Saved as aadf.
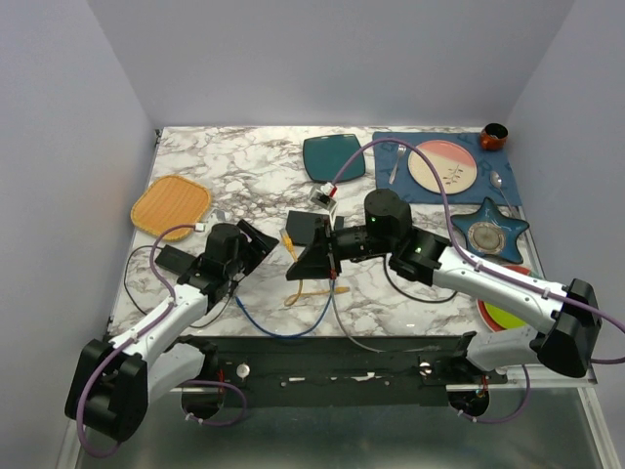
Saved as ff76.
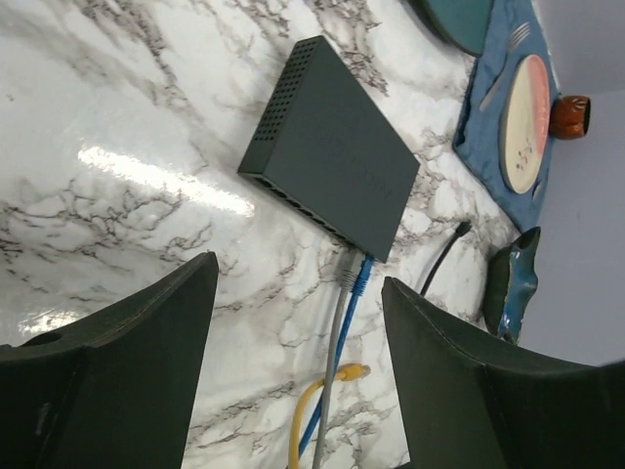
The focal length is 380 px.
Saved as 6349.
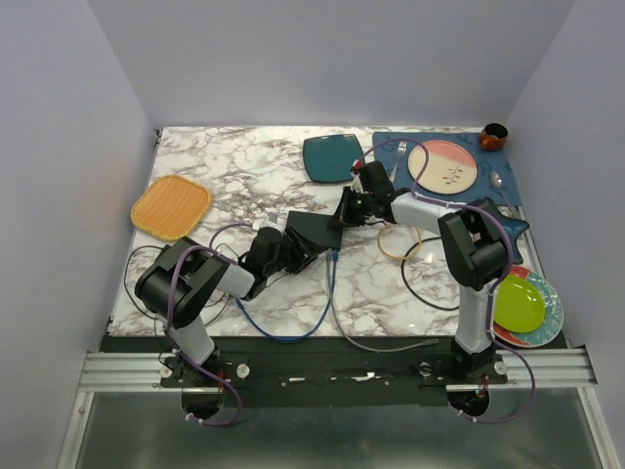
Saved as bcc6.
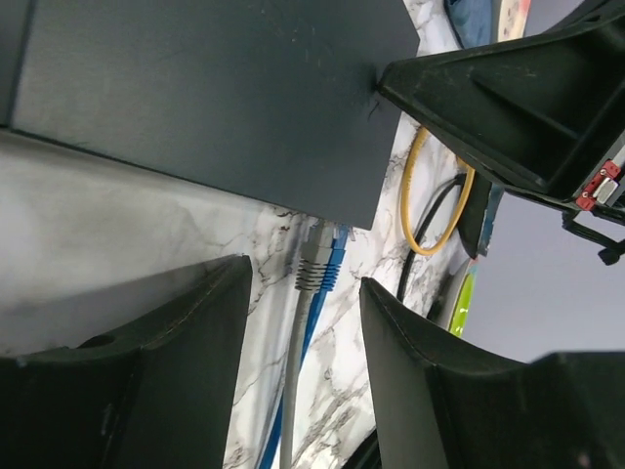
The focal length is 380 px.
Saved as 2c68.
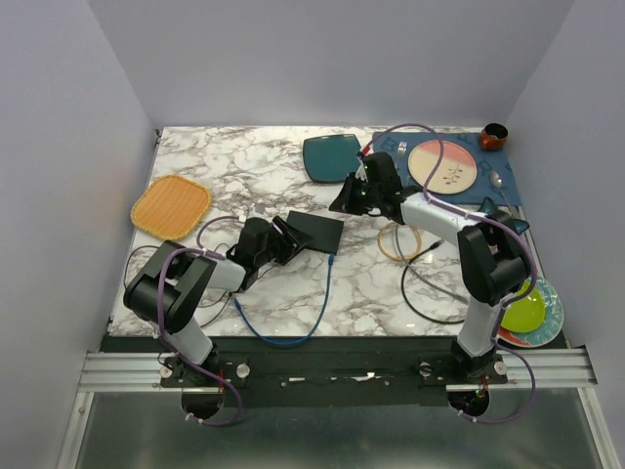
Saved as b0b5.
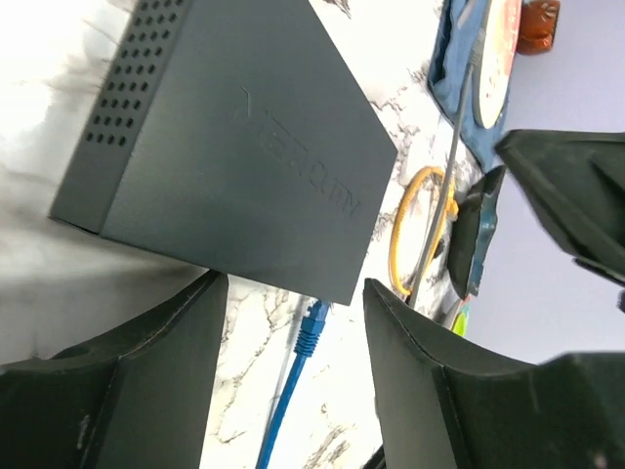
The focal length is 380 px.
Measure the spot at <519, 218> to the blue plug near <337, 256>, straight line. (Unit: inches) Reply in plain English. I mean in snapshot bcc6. About 22.6 in.
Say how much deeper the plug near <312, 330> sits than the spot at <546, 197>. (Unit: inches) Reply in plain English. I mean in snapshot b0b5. Looks like 1.3 in.
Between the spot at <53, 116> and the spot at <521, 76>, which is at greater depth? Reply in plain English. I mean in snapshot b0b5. The spot at <521, 76> is the more distant one.
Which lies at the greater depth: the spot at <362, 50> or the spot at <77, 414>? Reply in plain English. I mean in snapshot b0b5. The spot at <362, 50> lies farther out.
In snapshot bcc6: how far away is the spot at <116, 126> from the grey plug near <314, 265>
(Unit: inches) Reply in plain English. 4.4 in or so.
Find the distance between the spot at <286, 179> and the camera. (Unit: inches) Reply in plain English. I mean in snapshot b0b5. Looks like 5.7 in.
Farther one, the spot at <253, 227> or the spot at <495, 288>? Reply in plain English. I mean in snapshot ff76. The more distant is the spot at <495, 288>.
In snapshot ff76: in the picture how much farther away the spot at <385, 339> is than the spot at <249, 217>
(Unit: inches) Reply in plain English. Around 6.1 in deeper.
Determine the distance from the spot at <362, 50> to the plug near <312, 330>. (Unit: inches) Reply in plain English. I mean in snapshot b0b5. Close to 6.5 in.
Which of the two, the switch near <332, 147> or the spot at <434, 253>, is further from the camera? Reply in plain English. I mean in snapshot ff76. The spot at <434, 253>.
